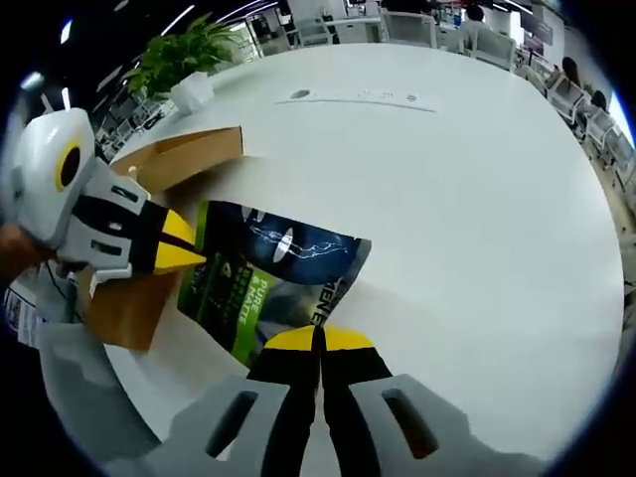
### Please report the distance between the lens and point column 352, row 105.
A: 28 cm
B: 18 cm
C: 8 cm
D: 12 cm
A

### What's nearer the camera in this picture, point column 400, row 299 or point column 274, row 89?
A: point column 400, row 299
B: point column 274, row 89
A

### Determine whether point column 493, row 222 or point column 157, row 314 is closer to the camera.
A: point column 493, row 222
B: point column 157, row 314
A

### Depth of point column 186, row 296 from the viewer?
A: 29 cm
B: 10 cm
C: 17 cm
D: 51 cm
C

